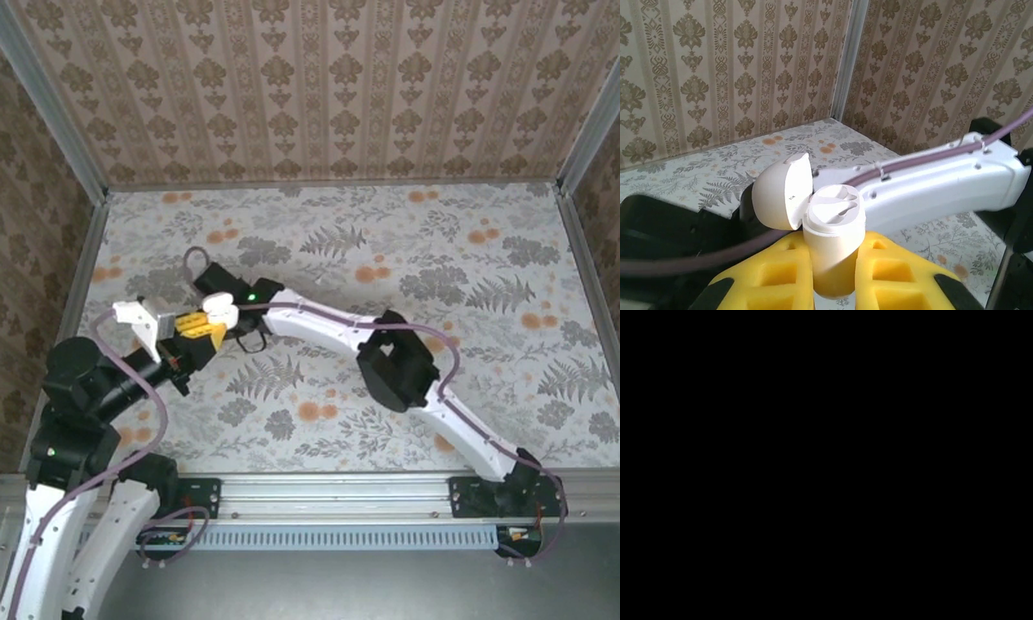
(1) Can you tell how far the surface at column 879, row 44 is from the camera?
A) 88.6 centimeters
B) 172.0 centimeters
Solution: A
(2) Where along the depth axis is the charging case at column 833, row 226, counting from the camera?
A) 15.2 centimeters
B) 30.8 centimeters
C) 3.7 centimeters
D) 7.5 centimeters
Solution: D
(3) The surface at column 713, row 219 and the surface at column 816, row 265: which one is nearer to the camera?
A) the surface at column 816, row 265
B) the surface at column 713, row 219
Solution: A
(4) Which has the larger distance to the camera, the surface at column 920, row 128 or the surface at column 952, row 254?
A) the surface at column 920, row 128
B) the surface at column 952, row 254
Solution: A
(5) Tell me the distance from the camera to the surface at column 669, row 89.
A) 106.6 centimeters
B) 59.0 centimeters
C) 18.1 centimeters
D) 32.7 centimeters
Solution: B
(6) Looking at this photo, what's the depth of the surface at column 679, row 21?
A) 95.4 centimeters
B) 54.1 centimeters
Solution: B
(7) Say how far the surface at column 816, row 265 is from the charging case at column 833, row 226.
A) 1.5 centimeters
B) 2.5 centimeters
Solution: A
